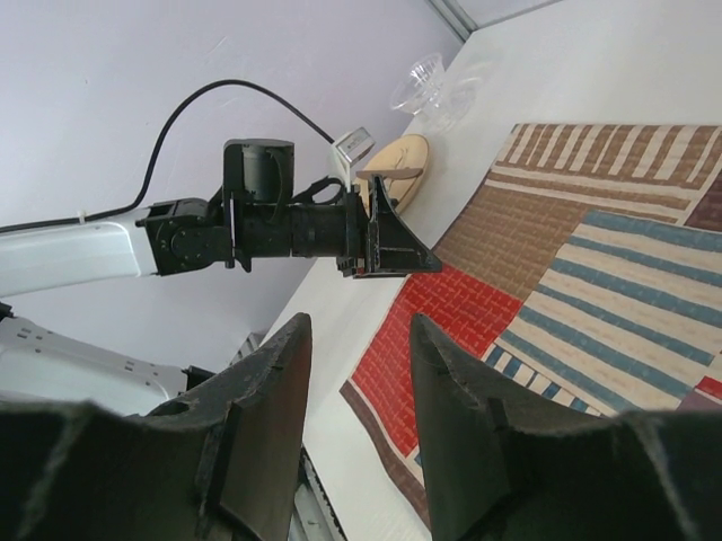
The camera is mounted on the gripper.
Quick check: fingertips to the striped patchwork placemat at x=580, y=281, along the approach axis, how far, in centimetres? Something like 13.9 cm.
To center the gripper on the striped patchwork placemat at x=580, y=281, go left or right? The answer is right.
